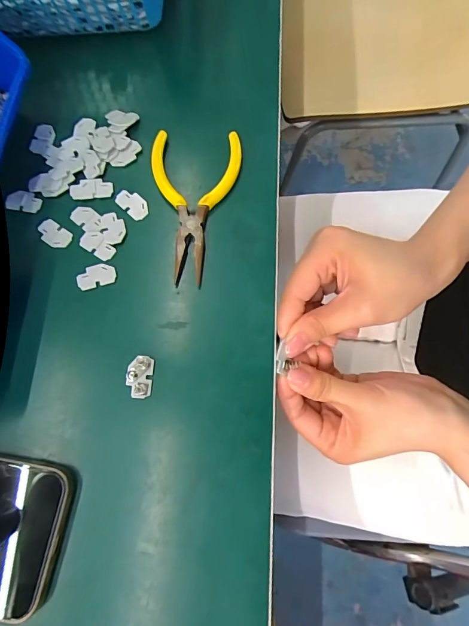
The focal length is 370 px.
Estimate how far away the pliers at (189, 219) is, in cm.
27.1
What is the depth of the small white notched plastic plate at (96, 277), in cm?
26.0
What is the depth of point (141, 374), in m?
0.238
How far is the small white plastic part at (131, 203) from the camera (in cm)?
27.4
